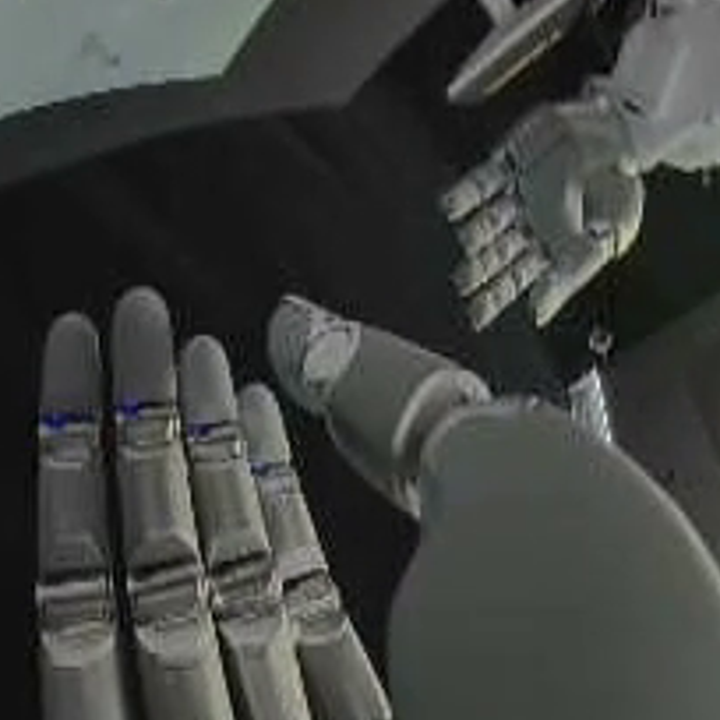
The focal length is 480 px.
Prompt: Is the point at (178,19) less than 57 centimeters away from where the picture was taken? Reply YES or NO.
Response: YES

